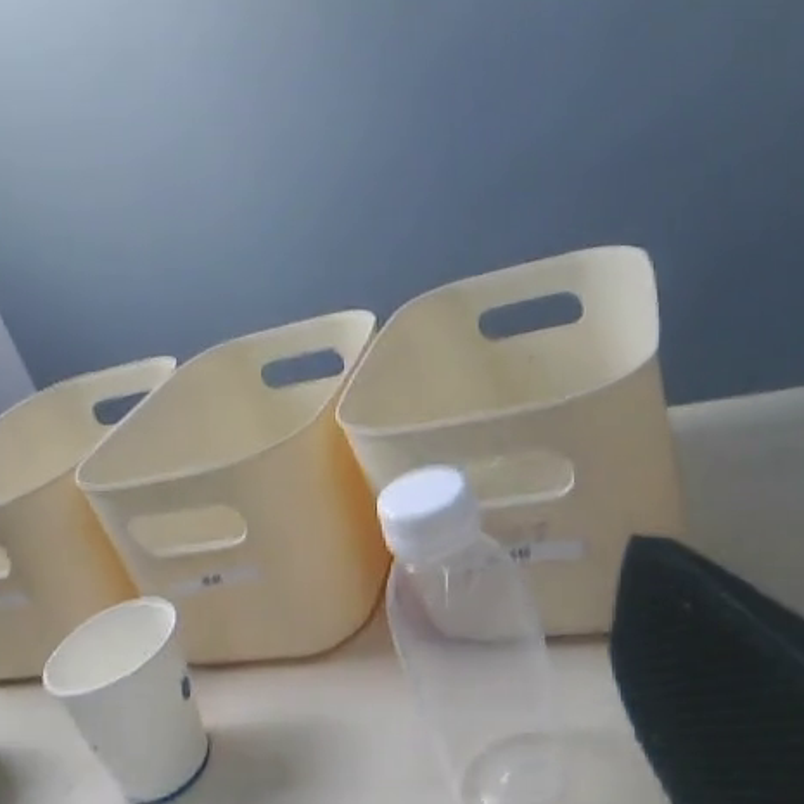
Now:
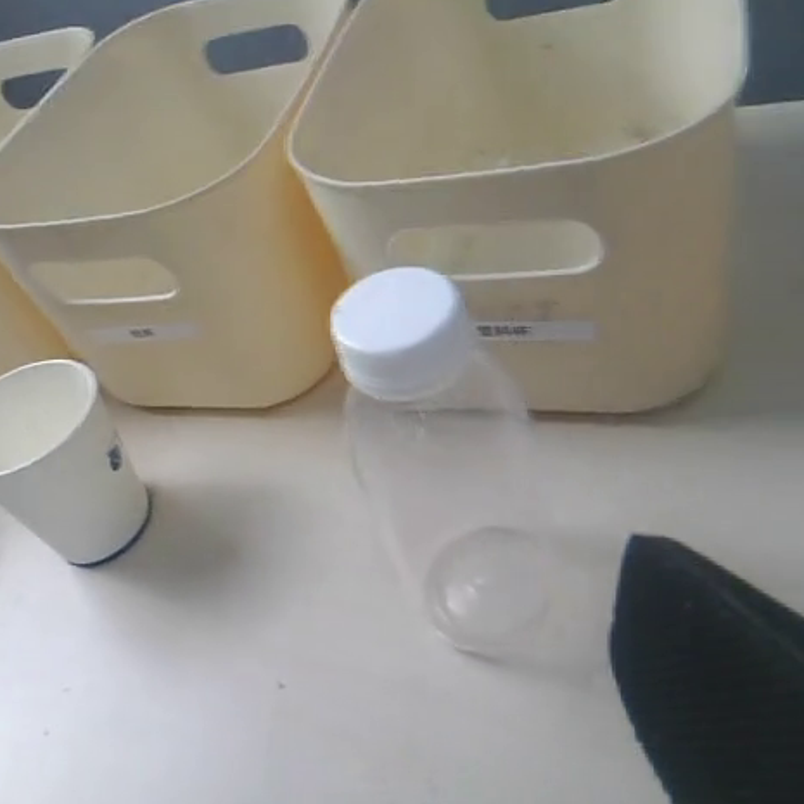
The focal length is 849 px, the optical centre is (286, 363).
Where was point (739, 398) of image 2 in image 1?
hidden
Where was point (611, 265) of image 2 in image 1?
[582, 487]
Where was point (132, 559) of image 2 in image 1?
[192, 796]
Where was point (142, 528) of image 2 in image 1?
[201, 769]
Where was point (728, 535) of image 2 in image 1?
hidden
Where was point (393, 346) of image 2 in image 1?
[421, 515]
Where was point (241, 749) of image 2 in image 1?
out of view
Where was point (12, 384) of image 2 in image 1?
[102, 623]
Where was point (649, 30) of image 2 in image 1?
[608, 344]
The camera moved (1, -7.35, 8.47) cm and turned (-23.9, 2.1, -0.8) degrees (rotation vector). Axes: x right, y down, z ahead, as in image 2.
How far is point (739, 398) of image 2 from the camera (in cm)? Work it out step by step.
Same point in image 1: hidden, so can't triangulate
Estimated depth ≈ 37.3 cm
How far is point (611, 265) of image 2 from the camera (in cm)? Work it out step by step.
Same point in image 1: (582, 487)
Lens distortion: small
Without the rotation = (582, 487) rotated by (23.9, -2.1, 0.8) degrees = (555, 131)
Parallax in y = 131 - 265 = -134 px
Pixels from centre = 131 - 363 = -232 px
Depth = (focal length * move down - pixels from centre * move ahead) / parallax = (849 * (-7.35) - (-232) * 8.47) / (-134) = (-6240.15 - (-1965.04)) / (-134) = -4275.11 / (-134) = 31.9 cm
